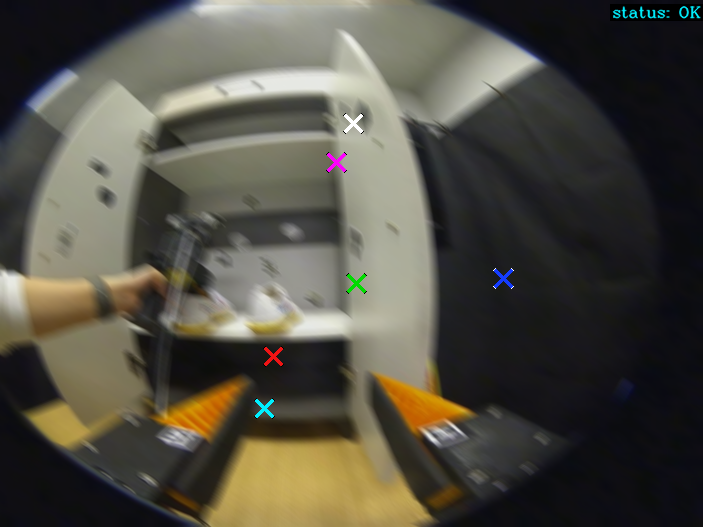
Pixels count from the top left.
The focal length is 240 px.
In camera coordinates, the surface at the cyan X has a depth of 34.2 cm.
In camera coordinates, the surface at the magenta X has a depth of 57.0 cm.
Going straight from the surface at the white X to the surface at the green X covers 26.4 cm.
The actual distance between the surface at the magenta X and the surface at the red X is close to 62.8 cm.
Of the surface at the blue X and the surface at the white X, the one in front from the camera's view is the surface at the white X.
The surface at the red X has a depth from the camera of 58.3 cm.
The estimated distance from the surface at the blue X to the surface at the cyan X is 95.9 cm.
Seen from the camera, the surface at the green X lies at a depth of 33.6 cm.
